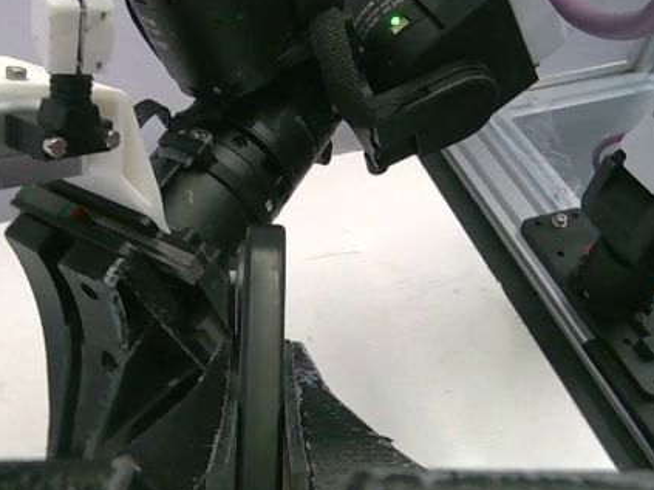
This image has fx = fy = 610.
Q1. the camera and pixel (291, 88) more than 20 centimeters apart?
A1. yes

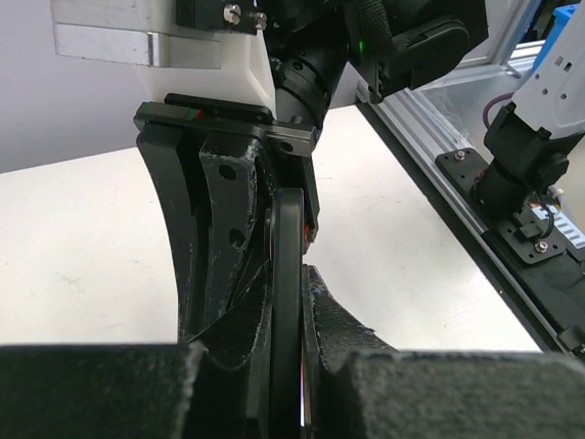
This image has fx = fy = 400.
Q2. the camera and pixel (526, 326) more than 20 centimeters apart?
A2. yes

